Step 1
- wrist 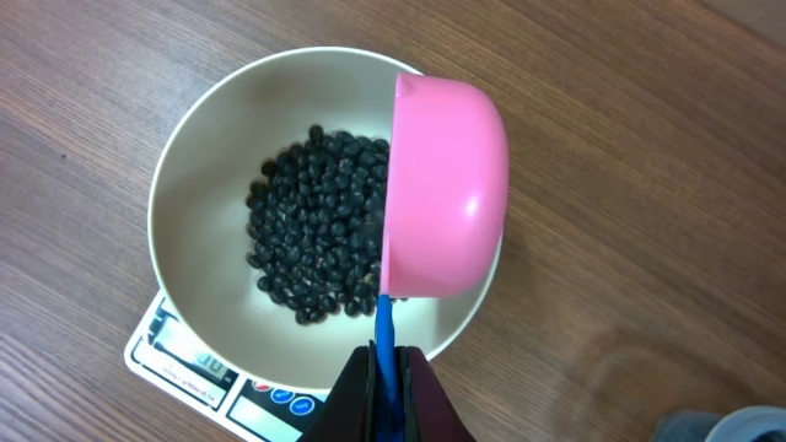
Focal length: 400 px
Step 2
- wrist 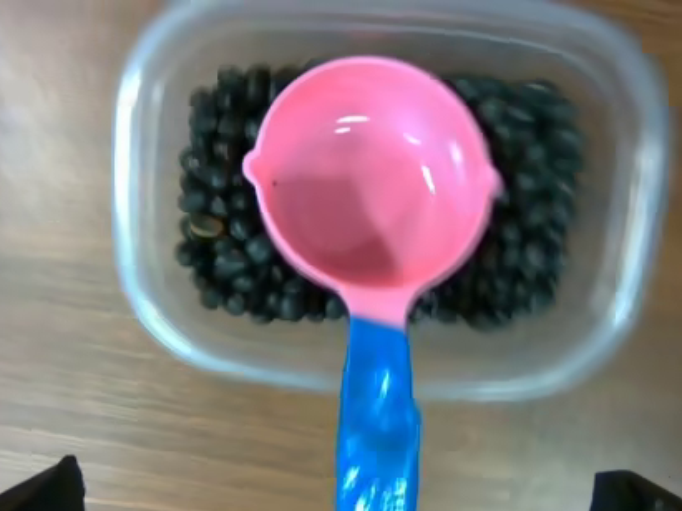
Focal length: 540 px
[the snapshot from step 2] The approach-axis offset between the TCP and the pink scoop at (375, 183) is 109 millimetres.
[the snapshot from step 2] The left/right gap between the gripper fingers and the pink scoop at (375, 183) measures 10 millimetres right.
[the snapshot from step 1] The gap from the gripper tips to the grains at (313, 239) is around 157 millimetres.
